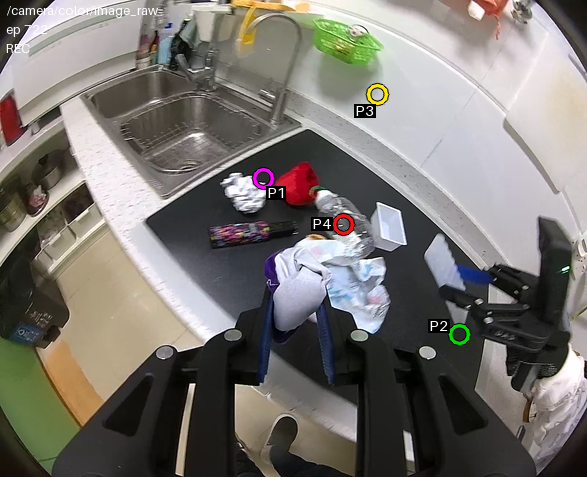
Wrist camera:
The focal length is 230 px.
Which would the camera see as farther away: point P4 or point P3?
point P3
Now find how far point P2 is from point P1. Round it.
48 centimeters
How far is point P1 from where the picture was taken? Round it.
39 centimeters
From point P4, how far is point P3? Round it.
34 centimeters
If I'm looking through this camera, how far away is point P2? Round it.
32 centimeters
